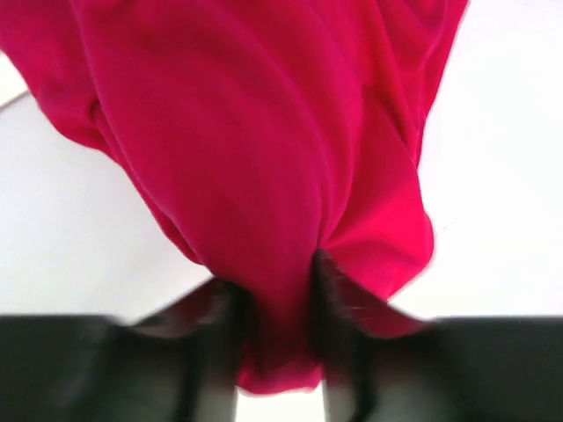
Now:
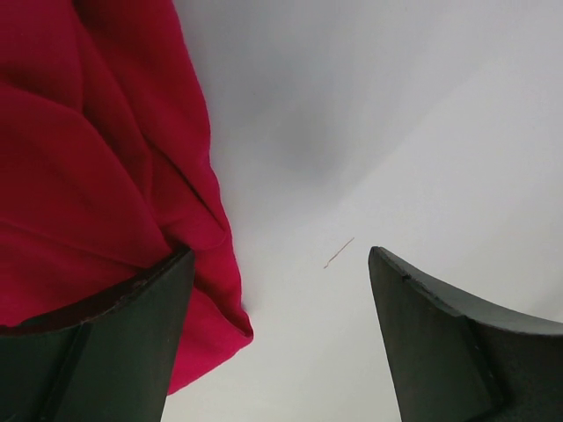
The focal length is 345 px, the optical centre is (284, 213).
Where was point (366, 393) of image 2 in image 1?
hidden
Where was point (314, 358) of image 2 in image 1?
hidden
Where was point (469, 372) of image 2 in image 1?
on the gripper
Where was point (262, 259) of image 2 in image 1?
hidden
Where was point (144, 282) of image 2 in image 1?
on the gripper
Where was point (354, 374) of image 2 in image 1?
hidden
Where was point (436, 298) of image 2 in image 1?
on the gripper
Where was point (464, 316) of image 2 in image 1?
on the gripper
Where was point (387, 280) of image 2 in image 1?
on the gripper
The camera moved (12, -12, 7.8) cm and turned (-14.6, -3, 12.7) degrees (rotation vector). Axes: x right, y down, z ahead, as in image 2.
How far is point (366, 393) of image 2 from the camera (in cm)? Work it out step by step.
Same point in image 1: hidden, so can't triangulate
Depth ~ 32.8 cm
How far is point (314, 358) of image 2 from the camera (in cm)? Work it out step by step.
Same point in image 1: hidden, so can't triangulate
Depth ~ 25.8 cm
